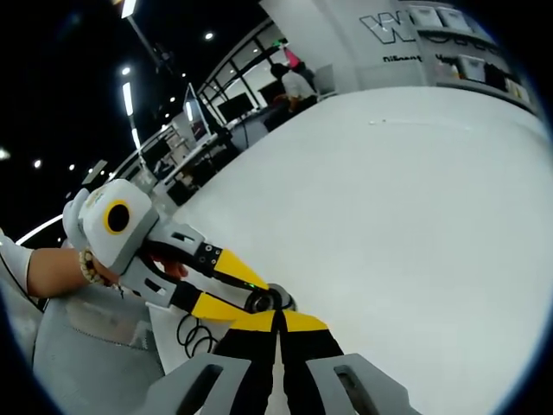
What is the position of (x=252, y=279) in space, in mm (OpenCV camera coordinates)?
(-20, 46, 136)

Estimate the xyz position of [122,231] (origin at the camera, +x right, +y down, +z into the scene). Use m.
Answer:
(-0.126, 0.008, 0.107)

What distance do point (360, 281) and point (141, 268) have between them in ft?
0.608

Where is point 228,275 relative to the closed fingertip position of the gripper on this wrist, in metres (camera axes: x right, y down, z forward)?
(-0.043, -0.019, 0.009)

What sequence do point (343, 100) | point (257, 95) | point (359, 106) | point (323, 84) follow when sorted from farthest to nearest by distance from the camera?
point (257, 95), point (323, 84), point (343, 100), point (359, 106)

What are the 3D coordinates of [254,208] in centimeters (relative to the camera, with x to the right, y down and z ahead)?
(-3.8, -1.9, 28.9)

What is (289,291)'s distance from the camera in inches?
6.07

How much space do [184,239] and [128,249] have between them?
0.180 ft

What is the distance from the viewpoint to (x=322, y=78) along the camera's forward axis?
5.398 ft

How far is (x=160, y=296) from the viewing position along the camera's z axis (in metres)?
0.114

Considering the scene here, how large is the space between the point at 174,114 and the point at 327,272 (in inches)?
235.47

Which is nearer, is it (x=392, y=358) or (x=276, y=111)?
(x=392, y=358)

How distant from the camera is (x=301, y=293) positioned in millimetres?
147

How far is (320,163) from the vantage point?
298 millimetres

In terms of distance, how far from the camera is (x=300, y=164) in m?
0.332

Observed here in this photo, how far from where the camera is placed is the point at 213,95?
383.1 cm

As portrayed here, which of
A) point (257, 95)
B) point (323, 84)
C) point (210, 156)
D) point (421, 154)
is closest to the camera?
point (421, 154)

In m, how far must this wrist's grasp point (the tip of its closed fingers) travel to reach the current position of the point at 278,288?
0.015

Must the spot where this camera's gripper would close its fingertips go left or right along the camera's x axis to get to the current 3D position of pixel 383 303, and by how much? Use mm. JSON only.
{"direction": "right", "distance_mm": 71}

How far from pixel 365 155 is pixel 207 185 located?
18.51 inches

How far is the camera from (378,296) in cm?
11.3

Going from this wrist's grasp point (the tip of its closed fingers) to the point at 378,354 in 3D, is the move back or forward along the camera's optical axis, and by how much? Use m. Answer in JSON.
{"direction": "back", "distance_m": 0.044}

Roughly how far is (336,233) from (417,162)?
0.526 feet

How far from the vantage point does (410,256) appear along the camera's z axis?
0.389 feet

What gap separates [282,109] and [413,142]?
6.229 ft

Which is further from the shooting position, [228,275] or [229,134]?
[229,134]

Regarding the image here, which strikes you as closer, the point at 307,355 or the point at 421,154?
the point at 307,355
